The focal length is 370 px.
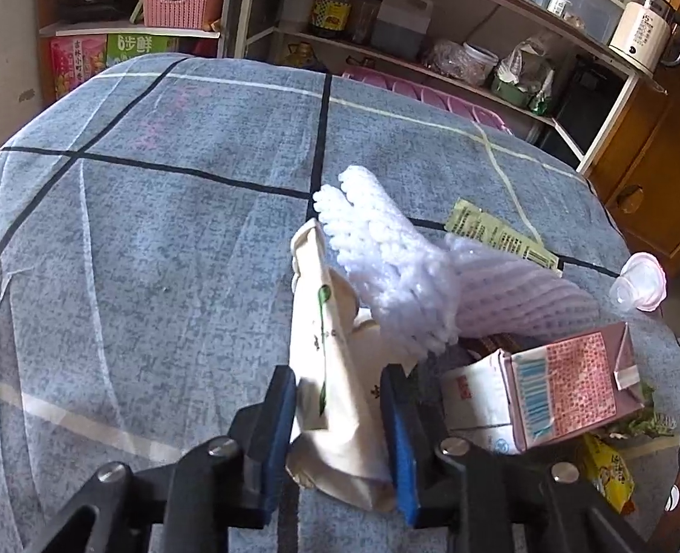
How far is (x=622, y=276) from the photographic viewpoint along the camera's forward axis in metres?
0.243

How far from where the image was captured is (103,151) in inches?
7.84

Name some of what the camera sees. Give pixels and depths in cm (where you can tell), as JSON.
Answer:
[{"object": "white foam net", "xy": [390, 256]}, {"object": "cream paper bag", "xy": [336, 348], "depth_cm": 9.7}, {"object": "table", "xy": [112, 250], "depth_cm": 15.3}, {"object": "pink carton", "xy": [565, 391], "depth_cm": 10.4}]

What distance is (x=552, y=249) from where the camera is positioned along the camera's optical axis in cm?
24.9

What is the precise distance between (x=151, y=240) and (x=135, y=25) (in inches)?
38.28

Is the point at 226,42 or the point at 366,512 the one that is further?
the point at 226,42

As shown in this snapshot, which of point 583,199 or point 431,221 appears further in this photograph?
point 583,199

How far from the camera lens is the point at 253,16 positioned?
0.756 metres

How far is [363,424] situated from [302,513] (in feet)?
0.170

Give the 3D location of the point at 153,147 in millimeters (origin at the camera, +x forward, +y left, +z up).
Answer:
(214, 123, 86)

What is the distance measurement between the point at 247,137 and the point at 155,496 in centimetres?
23.6

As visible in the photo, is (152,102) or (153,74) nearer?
(152,102)

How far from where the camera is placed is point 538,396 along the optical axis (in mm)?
101

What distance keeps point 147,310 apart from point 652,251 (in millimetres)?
1681

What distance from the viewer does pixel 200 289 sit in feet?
0.505

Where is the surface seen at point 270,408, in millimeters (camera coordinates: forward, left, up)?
(91, 18, -34)

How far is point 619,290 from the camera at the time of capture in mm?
238

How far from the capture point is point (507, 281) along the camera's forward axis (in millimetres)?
144
